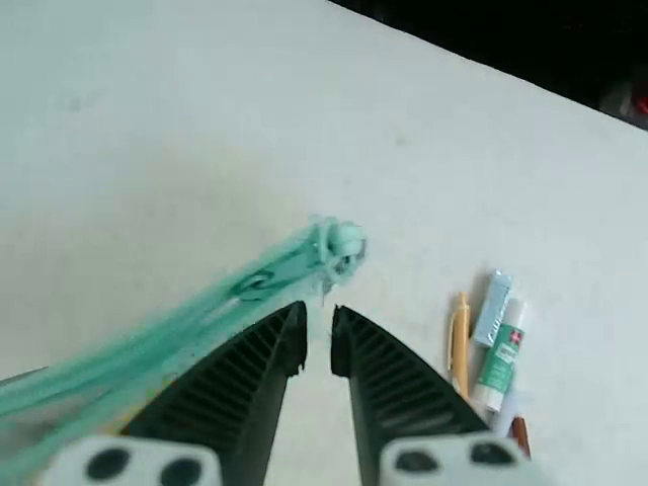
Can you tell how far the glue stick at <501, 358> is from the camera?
About 32.4 cm.
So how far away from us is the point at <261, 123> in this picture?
37.5 cm.
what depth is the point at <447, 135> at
It's about 38.4 cm away.
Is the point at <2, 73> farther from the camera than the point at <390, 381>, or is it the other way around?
Probably the point at <2, 73>.
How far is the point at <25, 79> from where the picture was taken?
Roughly 36.9 cm from the viewpoint.
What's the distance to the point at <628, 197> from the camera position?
Maybe 37.9 cm.
